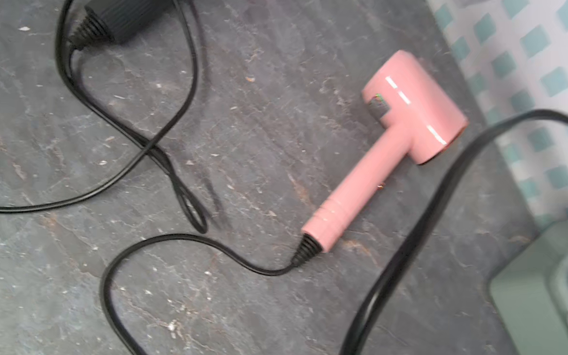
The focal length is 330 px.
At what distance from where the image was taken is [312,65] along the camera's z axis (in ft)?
1.332

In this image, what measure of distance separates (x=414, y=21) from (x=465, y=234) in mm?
306

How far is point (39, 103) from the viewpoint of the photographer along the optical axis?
31.0 cm

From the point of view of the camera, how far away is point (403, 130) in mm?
359

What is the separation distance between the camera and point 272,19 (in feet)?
1.342

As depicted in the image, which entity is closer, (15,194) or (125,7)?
(15,194)

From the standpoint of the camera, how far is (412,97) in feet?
1.155

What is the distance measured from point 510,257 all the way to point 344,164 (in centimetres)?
27.3

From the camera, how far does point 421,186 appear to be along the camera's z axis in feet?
1.303

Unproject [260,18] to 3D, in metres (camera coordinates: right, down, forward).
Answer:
(-0.022, -0.171, 0.404)

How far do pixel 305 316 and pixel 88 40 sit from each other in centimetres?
30.1

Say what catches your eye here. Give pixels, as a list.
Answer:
- cord (415, 239)

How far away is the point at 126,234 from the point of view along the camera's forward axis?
0.294 m

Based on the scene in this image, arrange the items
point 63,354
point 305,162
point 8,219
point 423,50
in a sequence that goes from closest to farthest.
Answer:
point 63,354 → point 8,219 → point 305,162 → point 423,50

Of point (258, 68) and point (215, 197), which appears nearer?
point (215, 197)

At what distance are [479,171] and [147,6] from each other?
0.437 metres

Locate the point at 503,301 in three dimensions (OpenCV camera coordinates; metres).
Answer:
(0.266, 0.139, 0.347)

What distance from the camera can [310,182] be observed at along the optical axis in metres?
0.357
